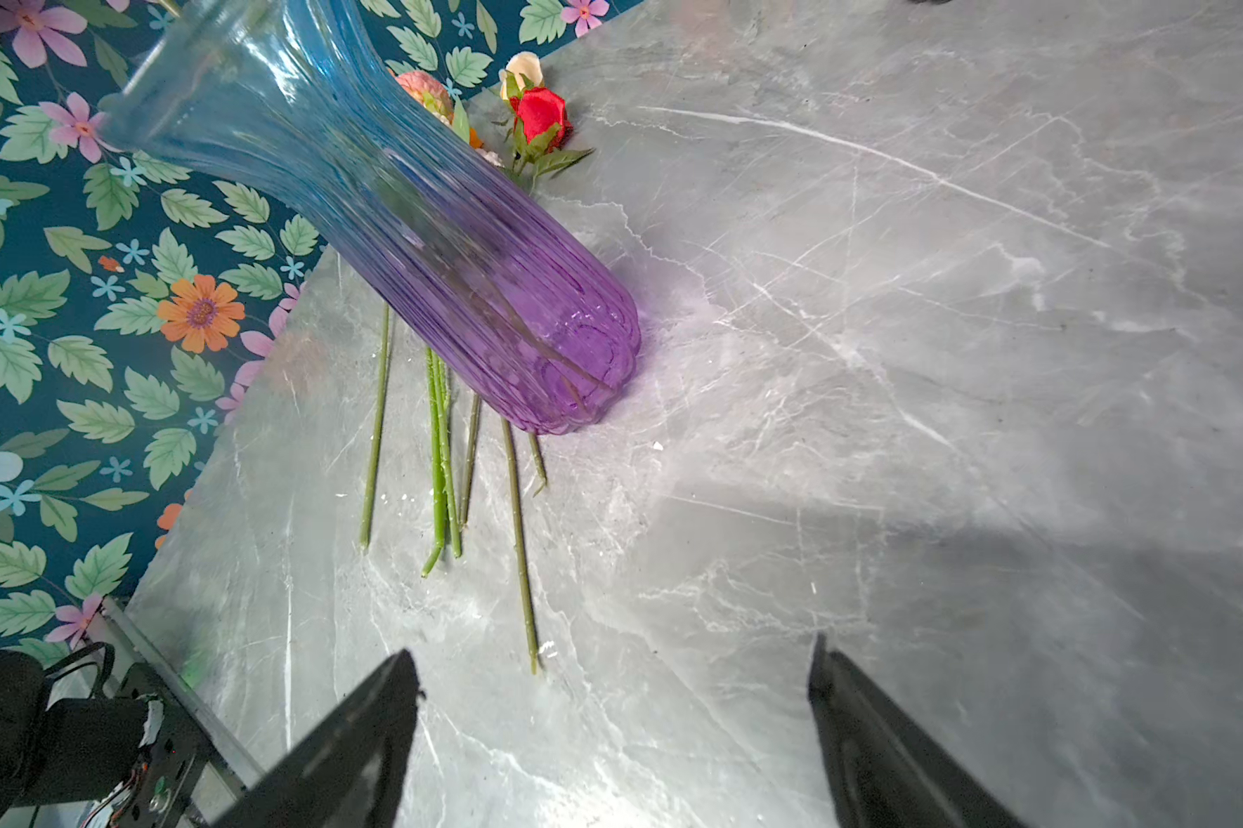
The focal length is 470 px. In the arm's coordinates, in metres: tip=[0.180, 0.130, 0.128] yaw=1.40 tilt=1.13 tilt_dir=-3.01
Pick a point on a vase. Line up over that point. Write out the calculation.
Vase: pixel (264, 97)
Going straight down, the gripper lands at: (776, 702)
Offset right in the picture ~ -0.075 m
Offset up in the picture ~ 0.149 m
Picture right, in the arm's axes = (cos(yaw), sin(yaw)) = (cos(1.40), sin(1.40)) = (0.170, 0.985)
Picture up, in the arm's axes = (-sin(yaw), cos(yaw)) = (-0.985, 0.170)
Move = offset right * picture right + offset up * picture up = -0.075 * (0.170, 0.985) + 0.149 * (-0.985, 0.170) = (-0.160, -0.049) m
Goal = tip + move = (0.180, 0.130) + (-0.160, -0.049) = (0.020, 0.081) m
Distance to move = sqrt((-0.160)**2 + (-0.049)**2) = 0.167 m
Lined up before moving (within 0.02 m)? 0.167 >= 0.02, so no
